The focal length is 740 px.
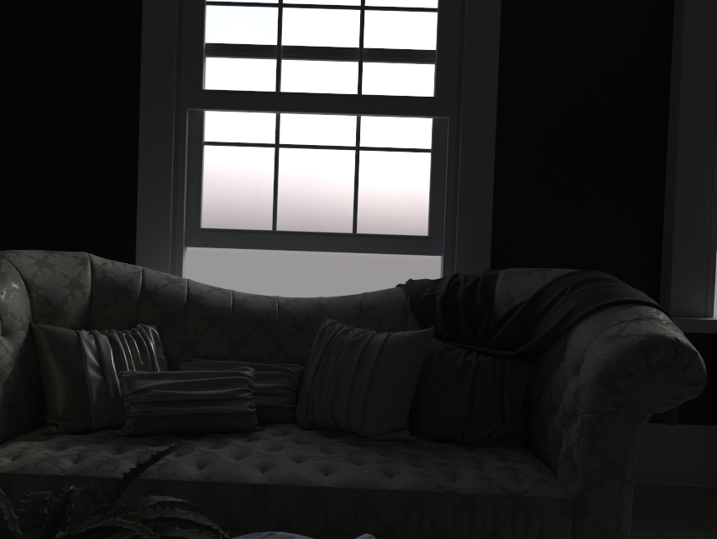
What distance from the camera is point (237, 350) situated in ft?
10.6

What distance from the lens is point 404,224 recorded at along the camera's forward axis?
3932 millimetres

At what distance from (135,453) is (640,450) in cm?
272

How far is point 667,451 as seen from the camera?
3.96m

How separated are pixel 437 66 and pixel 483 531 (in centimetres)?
242

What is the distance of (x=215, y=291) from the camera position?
3402 mm

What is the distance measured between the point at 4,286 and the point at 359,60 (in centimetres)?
207

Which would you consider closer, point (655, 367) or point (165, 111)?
point (655, 367)

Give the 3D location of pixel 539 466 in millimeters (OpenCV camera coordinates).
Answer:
(635, 692, 2591)

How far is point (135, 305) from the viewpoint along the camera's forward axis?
3.24m

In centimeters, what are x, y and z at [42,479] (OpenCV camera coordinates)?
(-101, 67, 233)

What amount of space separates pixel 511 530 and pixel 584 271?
3.70 feet

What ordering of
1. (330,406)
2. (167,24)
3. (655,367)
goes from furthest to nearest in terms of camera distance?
(167,24) > (330,406) > (655,367)

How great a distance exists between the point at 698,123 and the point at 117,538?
10.9 ft

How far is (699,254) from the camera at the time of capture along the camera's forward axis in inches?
151

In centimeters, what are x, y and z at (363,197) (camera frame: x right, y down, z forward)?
(2, -38, 393)

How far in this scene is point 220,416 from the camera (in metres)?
2.80

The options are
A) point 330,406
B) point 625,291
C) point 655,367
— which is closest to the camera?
point 655,367

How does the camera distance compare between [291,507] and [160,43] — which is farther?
[160,43]

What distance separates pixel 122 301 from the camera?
127 inches

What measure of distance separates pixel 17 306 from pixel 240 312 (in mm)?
926

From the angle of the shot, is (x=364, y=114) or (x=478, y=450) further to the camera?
(x=364, y=114)

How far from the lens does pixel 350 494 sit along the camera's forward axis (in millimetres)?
2321
